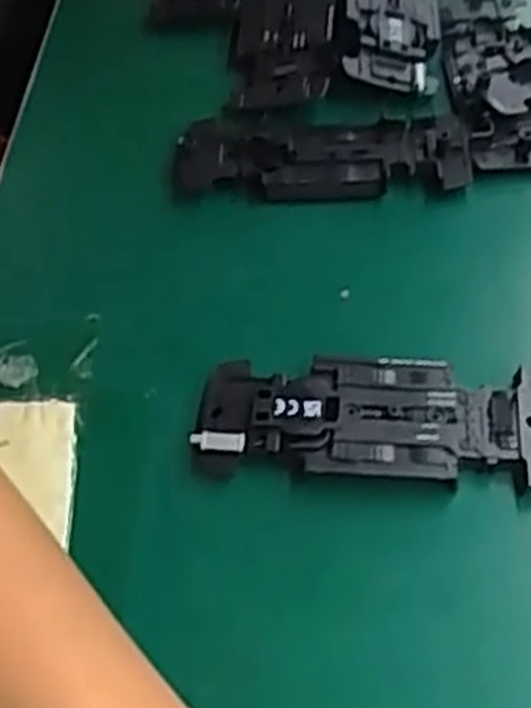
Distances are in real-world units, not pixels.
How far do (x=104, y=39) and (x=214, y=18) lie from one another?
73mm

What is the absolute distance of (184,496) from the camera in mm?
340

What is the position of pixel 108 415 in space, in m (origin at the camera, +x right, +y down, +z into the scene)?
(-0.058, 0.022, 0.366)

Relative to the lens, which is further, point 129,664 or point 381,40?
point 381,40

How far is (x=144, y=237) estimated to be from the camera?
1.372 feet

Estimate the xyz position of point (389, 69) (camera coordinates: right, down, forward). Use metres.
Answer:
(0.057, -0.131, 0.440)

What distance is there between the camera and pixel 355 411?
344 millimetres

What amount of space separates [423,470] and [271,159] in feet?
0.542

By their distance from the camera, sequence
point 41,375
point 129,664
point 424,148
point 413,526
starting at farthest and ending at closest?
1. point 424,148
2. point 41,375
3. point 413,526
4. point 129,664

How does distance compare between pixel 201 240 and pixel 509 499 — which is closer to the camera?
pixel 509 499

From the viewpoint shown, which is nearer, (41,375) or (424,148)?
(41,375)

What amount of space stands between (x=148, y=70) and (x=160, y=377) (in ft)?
0.633

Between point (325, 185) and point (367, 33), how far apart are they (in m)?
0.083

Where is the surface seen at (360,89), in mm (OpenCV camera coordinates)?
(44, -122, 442)

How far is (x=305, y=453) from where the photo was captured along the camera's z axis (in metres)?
0.339

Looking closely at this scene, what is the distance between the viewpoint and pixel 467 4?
473 millimetres

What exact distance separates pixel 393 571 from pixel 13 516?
122mm

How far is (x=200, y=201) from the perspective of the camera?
420 millimetres

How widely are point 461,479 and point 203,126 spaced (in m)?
0.205

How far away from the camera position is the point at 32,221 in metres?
0.427

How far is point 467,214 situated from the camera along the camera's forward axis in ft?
1.345

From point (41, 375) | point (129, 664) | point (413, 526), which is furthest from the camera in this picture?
point (41, 375)

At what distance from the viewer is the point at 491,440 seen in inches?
13.28
